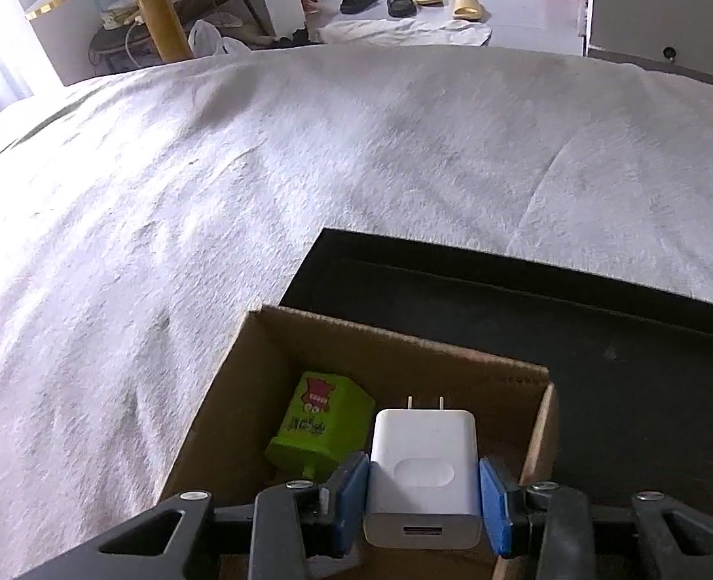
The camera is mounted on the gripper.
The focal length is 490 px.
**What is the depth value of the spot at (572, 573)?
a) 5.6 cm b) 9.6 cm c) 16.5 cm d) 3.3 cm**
a)

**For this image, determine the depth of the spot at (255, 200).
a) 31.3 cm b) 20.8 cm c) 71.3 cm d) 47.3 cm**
d)

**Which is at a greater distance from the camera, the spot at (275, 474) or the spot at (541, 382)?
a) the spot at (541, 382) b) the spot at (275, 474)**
b)

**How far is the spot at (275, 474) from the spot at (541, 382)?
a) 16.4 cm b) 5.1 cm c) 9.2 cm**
a)

